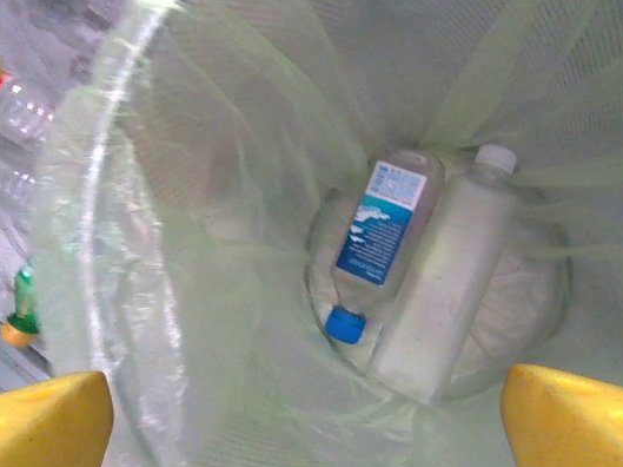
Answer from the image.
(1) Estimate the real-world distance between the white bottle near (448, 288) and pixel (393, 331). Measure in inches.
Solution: 2.0 in.
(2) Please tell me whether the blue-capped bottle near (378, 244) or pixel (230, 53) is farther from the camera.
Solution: The blue-capped bottle near (378, 244).
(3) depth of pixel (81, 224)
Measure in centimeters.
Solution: 14.3 cm.
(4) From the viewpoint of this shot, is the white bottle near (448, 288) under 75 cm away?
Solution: Yes.
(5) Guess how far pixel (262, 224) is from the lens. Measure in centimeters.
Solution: 28.2 cm.
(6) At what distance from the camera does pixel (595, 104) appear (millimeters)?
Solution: 224 mm.
